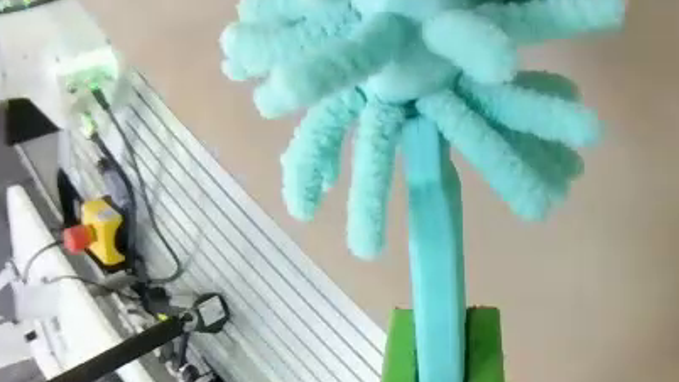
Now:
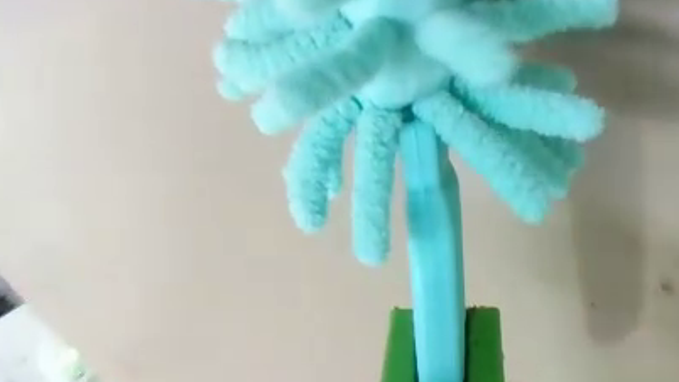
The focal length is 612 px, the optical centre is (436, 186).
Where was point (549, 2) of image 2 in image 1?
moved
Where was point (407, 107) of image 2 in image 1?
moved
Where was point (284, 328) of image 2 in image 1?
out of view
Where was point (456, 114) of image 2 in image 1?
moved
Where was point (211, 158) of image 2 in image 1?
out of view
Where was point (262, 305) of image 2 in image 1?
out of view
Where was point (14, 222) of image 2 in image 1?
out of view
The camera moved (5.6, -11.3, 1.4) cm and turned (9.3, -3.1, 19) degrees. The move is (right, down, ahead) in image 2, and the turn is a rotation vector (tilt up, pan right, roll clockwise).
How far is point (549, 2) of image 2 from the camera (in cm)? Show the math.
Same point in image 1: it moved, so can't triangulate
Estimated depth: about 10.3 cm
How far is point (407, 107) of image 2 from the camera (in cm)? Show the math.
Same point in image 1: it moved, so can't triangulate
Estimated depth: about 11.1 cm
